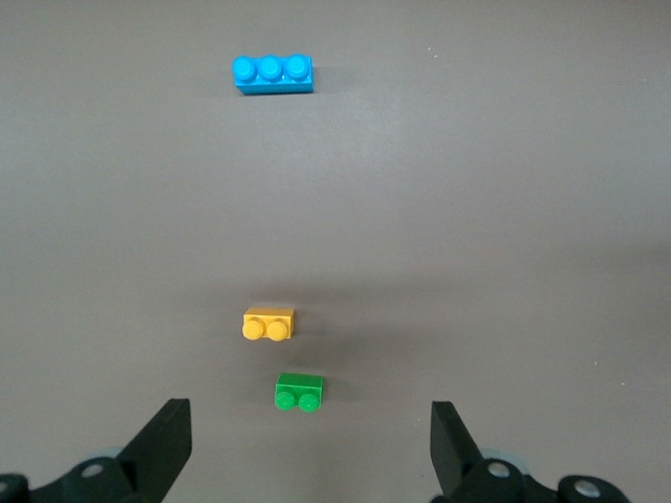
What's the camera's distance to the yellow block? Close to 53.1cm.
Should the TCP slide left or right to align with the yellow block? Left.
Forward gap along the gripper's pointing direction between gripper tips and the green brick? 36.8cm along the approach axis.
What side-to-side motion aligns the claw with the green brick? Estimate: 4.3cm left.
